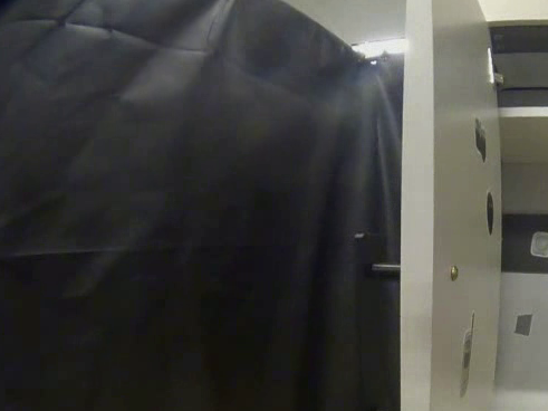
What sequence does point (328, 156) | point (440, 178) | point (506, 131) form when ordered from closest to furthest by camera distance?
point (440, 178)
point (506, 131)
point (328, 156)

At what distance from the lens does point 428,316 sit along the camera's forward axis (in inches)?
5.09

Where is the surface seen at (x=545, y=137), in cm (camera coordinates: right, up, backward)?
(31.9, 11.6, -34.6)

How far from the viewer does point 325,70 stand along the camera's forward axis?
88.5 centimetres

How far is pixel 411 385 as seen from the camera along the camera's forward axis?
12.8 centimetres

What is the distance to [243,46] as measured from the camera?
0.703m

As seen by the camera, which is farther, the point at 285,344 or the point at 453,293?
the point at 285,344

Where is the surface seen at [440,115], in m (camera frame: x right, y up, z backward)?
(0.072, 0.051, -0.150)

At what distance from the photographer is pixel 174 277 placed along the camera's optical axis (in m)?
0.547

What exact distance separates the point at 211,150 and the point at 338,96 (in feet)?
1.440

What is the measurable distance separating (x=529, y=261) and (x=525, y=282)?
1.51 inches

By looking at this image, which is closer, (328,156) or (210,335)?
(210,335)

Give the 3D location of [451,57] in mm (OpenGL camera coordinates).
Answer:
(91, 104, -176)

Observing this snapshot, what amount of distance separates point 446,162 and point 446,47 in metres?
0.083

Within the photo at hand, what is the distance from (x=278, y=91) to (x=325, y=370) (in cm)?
70.1

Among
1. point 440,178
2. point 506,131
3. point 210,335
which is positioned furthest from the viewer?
point 210,335

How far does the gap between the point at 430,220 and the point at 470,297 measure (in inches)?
3.71

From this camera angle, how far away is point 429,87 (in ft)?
0.474

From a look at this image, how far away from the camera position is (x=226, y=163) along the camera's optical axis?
0.652 meters

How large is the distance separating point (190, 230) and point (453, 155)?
1.578ft

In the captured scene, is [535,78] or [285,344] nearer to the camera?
[535,78]

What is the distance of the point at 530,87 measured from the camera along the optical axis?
19.15 inches

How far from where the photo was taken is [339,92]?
911 mm
